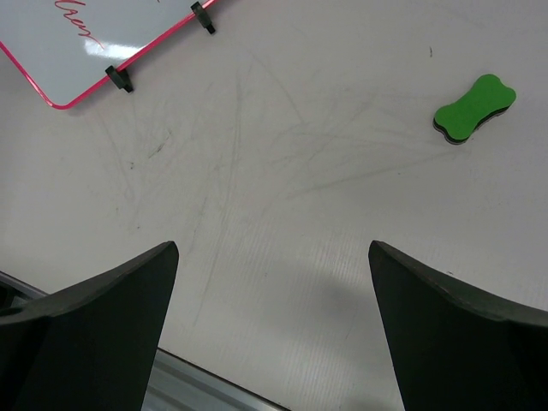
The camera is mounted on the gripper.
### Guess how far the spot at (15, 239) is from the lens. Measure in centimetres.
Approximately 49.9 cm

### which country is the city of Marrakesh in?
Marrakesh is in Morocco.

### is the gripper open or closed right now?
The gripper is open, with a wide gap between its two fingers.

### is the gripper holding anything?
No, there's nothing between the fingers.

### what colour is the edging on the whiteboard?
The edging is pinkish red.

